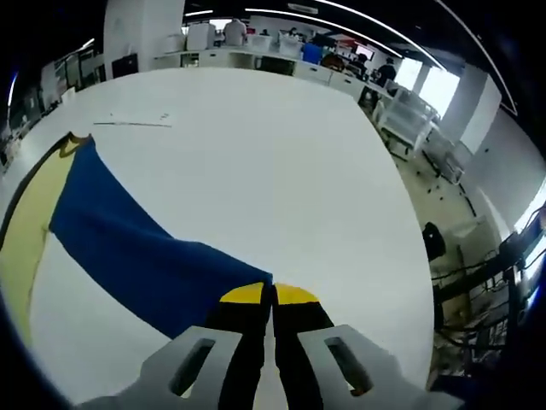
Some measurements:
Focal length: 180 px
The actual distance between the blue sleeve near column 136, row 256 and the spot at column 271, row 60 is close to 308.3 cm.
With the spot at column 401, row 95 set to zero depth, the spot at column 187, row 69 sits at -45.6 cm.
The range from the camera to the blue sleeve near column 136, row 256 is 12.3 cm.
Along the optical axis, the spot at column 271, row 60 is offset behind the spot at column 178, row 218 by 198.7 cm.
